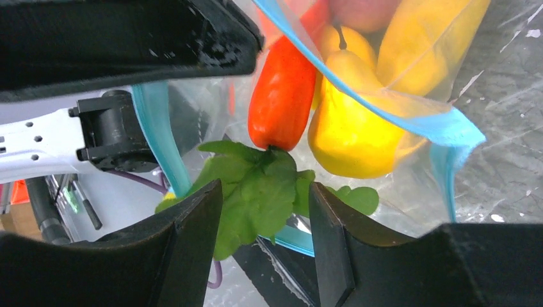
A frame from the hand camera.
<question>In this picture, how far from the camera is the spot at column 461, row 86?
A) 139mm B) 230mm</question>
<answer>B</answer>
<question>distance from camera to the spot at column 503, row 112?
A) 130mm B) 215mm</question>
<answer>B</answer>
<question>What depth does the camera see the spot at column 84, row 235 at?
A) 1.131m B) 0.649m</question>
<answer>B</answer>
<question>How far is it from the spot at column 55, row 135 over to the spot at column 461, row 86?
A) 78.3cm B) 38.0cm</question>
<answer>B</answer>
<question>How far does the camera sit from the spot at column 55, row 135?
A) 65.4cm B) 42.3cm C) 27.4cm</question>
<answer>C</answer>
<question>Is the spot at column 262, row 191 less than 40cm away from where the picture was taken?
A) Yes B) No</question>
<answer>A</answer>
